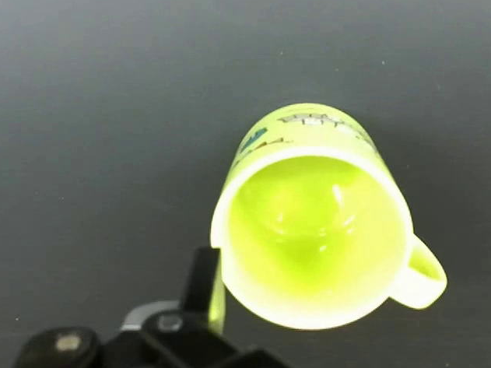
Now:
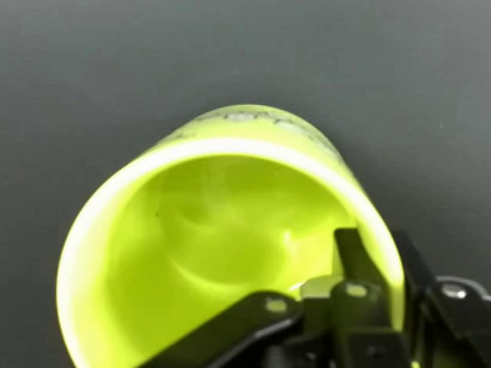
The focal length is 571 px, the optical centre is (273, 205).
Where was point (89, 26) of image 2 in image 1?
[151, 167]
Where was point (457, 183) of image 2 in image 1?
[433, 205]
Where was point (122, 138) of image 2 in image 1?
[191, 234]
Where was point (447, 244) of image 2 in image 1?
[438, 247]
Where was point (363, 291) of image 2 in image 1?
on the gripper
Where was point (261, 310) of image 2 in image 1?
on the gripper
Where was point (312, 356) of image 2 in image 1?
on the gripper
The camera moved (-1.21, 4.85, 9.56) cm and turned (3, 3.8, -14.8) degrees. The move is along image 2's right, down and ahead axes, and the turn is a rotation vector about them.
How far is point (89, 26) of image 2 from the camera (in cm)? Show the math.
In image 1: (151, 167)
Lens distortion: small
With the camera's turn undone = (151, 167) rotated by (-3, -3.8, 14.8) degrees = (122, 161)
Parallax in y = 161 - 26 = 135 px
Pixels from centre = 161 - 205 = -44 px
Depth = (focal length · move down - pixels from centre · move ahead) / parallax = (571 · 4.85 - (-44) · 9.56) / 135 = (2769.35 - (-420.64)) / 135 = 3189.99 / 135 = 23.6 cm
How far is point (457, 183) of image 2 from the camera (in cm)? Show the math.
In image 1: (433, 205)
Lens distortion: small
With the camera's turn undone = (433, 205) rotated by (-3, -3.8, 14.8) degrees = (385, 270)
Parallax in y = 270 - 183 = 87 px
Pixels from centre = 270 - 205 = 65 px
Depth = (focal length · move down - pixels from centre · move ahead) / parallax = (571 · 4.85 - 65 · 9.56) / 87 = (2769.35 - 621.4) / 87 = 2147.95 / 87 = 24.7 cm
